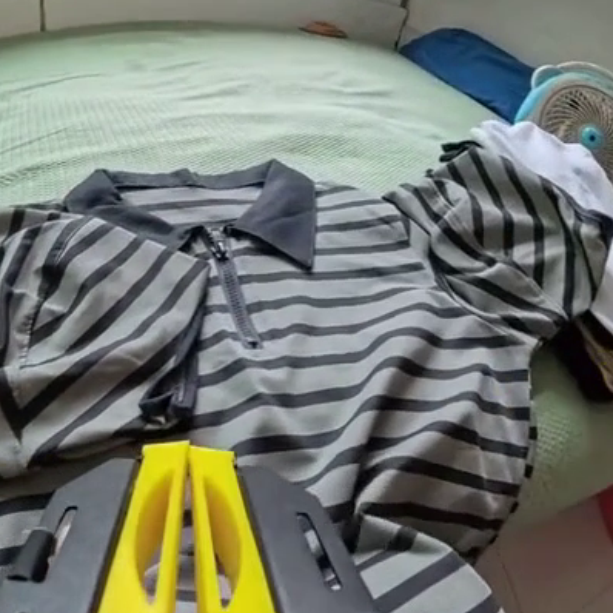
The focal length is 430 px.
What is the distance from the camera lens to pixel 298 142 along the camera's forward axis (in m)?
0.798

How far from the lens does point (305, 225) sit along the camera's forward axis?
583 mm

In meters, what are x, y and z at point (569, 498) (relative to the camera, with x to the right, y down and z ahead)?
(0.371, 0.217, 0.508)

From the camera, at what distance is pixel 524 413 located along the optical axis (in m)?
0.465

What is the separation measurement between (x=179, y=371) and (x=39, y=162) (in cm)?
46.2

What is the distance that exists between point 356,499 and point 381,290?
0.873ft

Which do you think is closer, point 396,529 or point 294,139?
point 396,529

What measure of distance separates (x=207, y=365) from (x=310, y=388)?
3.86 inches

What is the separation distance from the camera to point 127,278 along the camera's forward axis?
443mm

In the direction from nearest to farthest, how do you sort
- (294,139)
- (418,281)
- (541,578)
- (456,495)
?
(456,495)
(418,281)
(294,139)
(541,578)

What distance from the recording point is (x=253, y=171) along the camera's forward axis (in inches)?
26.09

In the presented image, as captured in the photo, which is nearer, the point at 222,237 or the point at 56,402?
the point at 56,402

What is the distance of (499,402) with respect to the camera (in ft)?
1.526

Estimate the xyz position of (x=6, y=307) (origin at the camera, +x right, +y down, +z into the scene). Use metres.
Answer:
(-0.274, -0.018, 0.350)

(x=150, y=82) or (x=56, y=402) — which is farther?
(x=150, y=82)

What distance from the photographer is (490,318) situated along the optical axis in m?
0.514

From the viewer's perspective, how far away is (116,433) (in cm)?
30.6

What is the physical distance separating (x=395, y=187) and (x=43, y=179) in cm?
54.5

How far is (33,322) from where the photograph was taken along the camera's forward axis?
0.367 meters

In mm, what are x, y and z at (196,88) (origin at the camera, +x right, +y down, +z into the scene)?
(-218, -521, 972)

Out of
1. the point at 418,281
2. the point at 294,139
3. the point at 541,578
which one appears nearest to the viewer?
the point at 418,281

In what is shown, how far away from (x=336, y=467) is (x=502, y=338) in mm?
278

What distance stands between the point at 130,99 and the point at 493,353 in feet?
2.710
